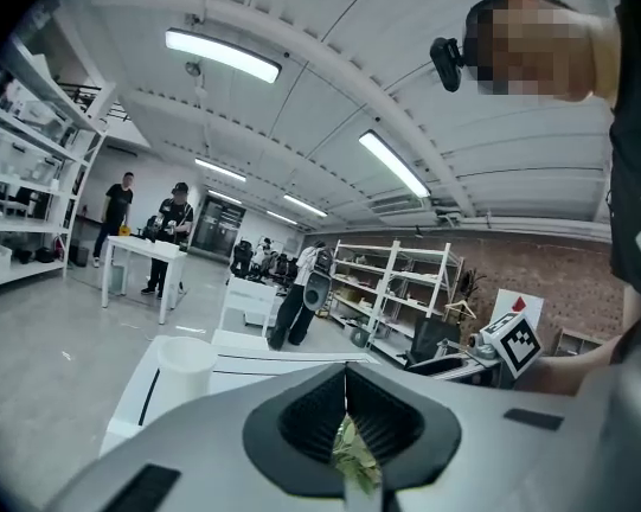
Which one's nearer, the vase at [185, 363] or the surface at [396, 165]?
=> vase at [185, 363]
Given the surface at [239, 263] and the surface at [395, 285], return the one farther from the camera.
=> surface at [239, 263]
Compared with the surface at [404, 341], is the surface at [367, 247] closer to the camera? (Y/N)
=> N
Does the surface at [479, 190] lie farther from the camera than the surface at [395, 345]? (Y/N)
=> N
